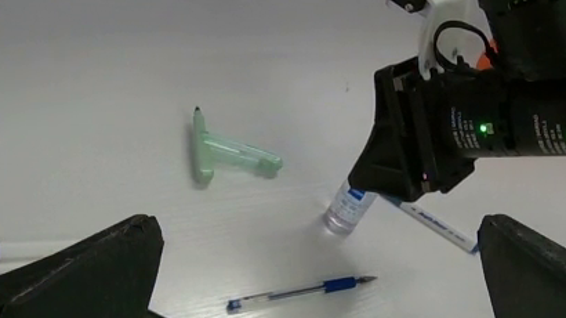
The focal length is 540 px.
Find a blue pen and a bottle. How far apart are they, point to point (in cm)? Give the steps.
Blue pen: pixel (235, 306), depth: about 42.7 cm
Bottle: pixel (352, 202), depth: about 48.3 cm
Offset across the image: about 12.2 cm
Depth offset = 48.3 - 42.7 = 5.6 cm
Straight-line distance = sqrt(offset across the image^2 + depth offset^2) = sqrt(12.2^2 + 5.6^2) = 13.4 cm
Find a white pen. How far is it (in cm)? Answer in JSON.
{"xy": [438, 223], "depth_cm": 55.6}
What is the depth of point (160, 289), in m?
0.419
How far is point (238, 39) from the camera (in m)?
0.625
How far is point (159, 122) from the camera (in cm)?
51.4
